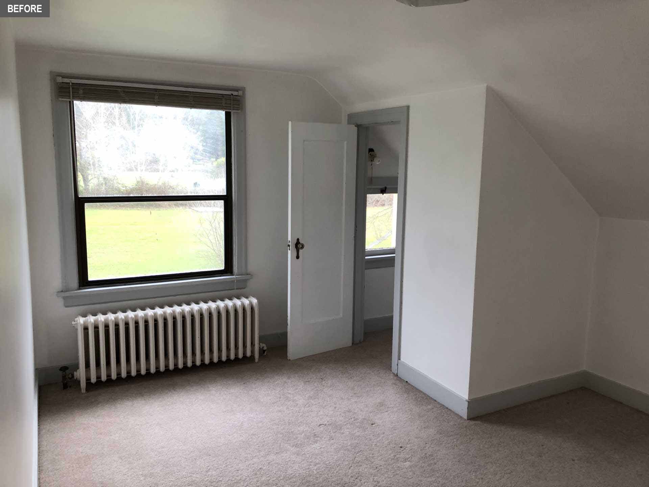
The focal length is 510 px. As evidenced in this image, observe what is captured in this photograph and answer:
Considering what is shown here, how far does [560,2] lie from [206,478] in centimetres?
296

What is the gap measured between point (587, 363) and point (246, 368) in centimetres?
279

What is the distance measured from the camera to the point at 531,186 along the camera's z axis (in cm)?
359

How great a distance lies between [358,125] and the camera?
15.4ft

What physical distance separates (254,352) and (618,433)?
2.82 metres

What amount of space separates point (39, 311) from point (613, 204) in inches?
170

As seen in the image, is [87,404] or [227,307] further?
[227,307]

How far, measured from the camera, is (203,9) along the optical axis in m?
2.68

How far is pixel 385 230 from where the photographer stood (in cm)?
559

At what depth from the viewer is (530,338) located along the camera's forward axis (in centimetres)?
379

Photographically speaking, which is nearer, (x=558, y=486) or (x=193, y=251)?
(x=558, y=486)

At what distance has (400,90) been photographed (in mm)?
3973

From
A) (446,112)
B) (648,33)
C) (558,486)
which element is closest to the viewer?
(648,33)

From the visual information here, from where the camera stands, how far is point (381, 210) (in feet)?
18.1

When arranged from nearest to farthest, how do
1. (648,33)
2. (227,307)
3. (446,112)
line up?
(648,33) → (446,112) → (227,307)

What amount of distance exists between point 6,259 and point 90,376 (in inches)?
90.6

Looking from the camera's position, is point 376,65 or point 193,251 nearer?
point 376,65

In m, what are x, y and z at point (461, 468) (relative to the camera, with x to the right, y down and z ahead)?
(0.79, 1.31, 2.98)

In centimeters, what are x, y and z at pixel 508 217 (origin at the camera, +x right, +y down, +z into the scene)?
(126, -18, 352)

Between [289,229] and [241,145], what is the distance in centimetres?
84

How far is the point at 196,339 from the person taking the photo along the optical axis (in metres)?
4.19

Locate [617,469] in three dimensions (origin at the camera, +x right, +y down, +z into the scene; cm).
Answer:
(172, 133, 302)

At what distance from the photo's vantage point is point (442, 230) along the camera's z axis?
3703 millimetres
